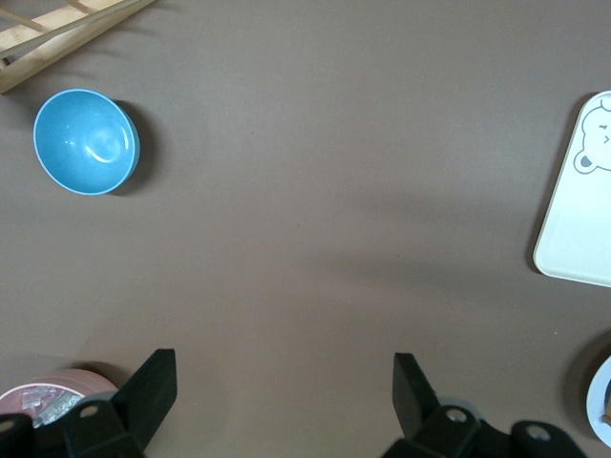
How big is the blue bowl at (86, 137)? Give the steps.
True size ~ 12.8 cm
Opposite edges: (51, 175), (118, 108)
Apparent size = sqrt((118 - 51)**2 + (175 - 108)**2) = 95 px
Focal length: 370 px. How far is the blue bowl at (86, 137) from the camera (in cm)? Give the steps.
Depth = focal length * true size / apparent size = 370 * 12.8 / 95 = 49.9 cm
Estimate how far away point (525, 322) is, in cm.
57.7
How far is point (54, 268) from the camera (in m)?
0.571
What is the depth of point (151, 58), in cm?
50.4
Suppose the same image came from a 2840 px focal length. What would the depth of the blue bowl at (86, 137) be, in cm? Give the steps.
Depth = focal length * true size / apparent size = 2840 * 12.8 / 95 = 382.7 cm
